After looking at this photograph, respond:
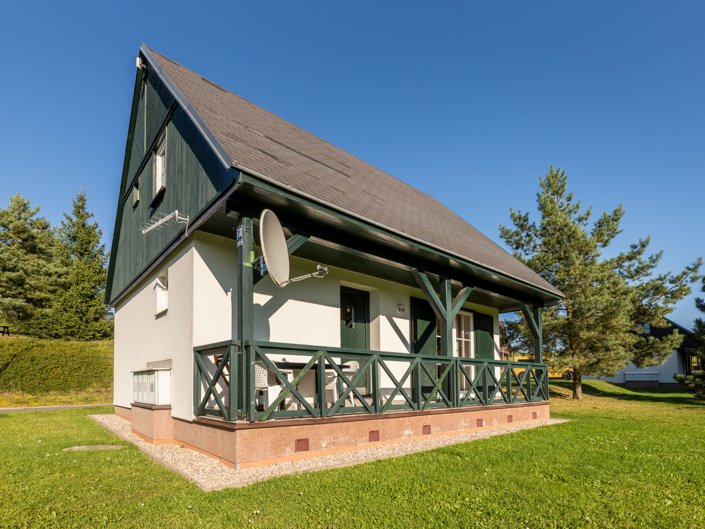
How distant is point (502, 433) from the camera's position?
724cm

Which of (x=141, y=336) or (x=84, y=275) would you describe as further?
(x=84, y=275)

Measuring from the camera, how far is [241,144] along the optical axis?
5.70 m

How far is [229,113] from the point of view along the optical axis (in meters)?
7.54

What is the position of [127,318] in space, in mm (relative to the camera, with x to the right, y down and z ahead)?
(-5009, 1201, 10008)

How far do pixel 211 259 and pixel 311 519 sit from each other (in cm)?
412

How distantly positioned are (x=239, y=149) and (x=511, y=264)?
728cm

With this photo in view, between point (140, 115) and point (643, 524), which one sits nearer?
point (643, 524)

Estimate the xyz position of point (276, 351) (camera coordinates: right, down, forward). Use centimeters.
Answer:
(-90, 102, 529)

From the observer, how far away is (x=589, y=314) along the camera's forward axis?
15.1m

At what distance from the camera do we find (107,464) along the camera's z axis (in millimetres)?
4730

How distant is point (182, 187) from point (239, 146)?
1.76 m

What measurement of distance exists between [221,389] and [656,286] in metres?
17.8

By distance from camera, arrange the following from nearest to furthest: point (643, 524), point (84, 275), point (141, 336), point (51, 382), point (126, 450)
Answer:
1. point (643, 524)
2. point (126, 450)
3. point (141, 336)
4. point (51, 382)
5. point (84, 275)

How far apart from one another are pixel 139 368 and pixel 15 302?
19.3m

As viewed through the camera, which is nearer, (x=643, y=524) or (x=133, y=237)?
(x=643, y=524)

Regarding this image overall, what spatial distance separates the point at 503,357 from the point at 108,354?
16433mm

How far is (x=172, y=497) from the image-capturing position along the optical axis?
11.7 feet

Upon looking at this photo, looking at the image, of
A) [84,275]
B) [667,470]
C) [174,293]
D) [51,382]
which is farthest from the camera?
[84,275]

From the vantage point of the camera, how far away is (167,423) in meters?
6.43

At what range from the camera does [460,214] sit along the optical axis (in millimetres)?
14094

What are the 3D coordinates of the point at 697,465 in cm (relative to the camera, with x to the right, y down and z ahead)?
(361, 211, 470)

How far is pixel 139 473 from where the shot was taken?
4.35m
